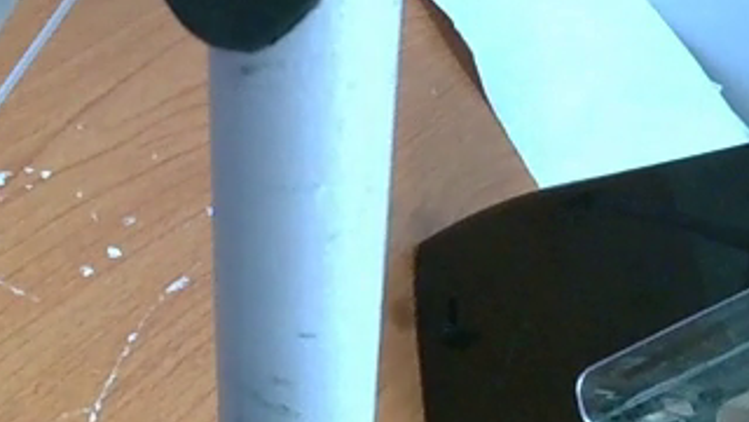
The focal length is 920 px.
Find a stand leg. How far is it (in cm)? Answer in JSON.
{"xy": [303, 109], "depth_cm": 6.0}
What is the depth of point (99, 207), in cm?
30.5
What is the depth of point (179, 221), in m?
0.32
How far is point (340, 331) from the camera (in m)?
0.07
